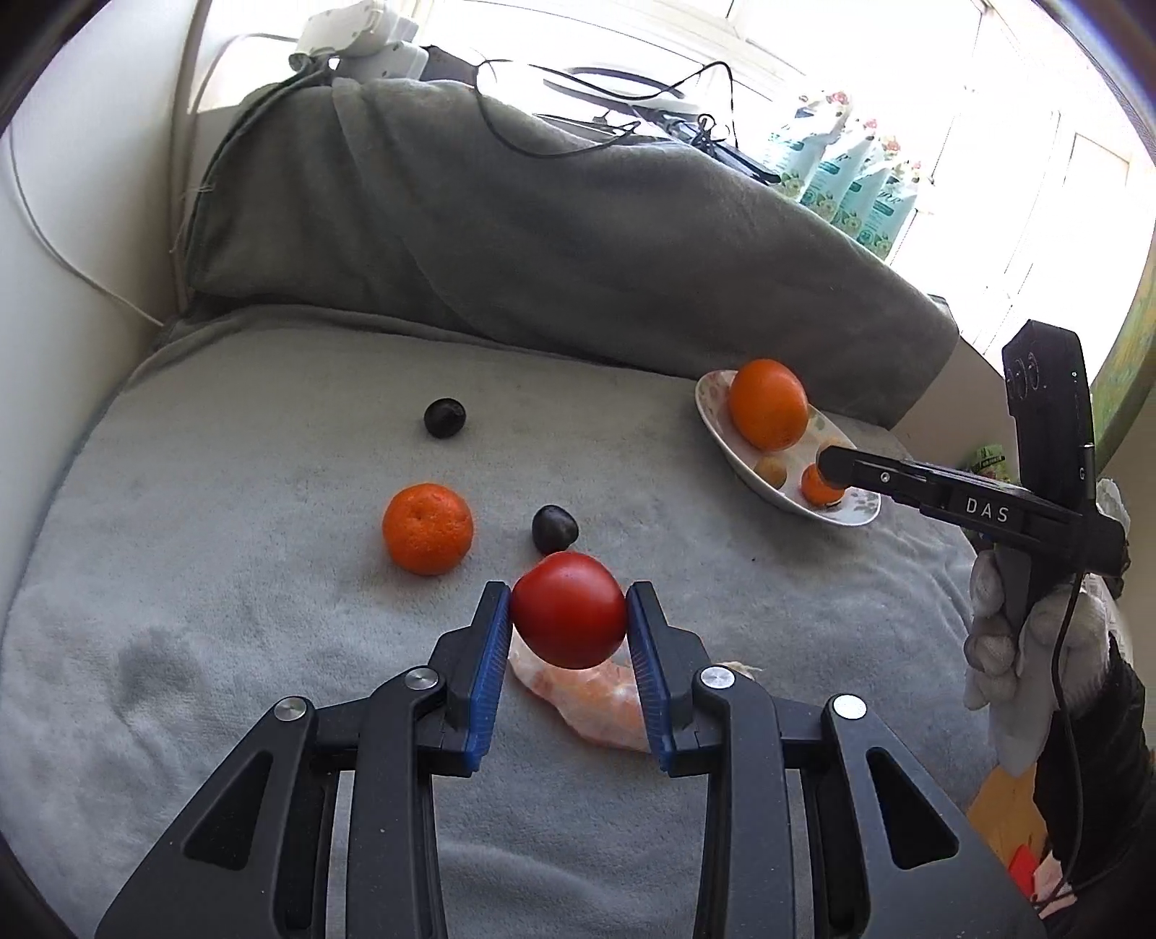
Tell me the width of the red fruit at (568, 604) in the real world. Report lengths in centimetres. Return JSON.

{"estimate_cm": 2.8}

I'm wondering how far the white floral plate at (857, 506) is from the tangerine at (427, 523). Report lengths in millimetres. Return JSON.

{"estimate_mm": 305}

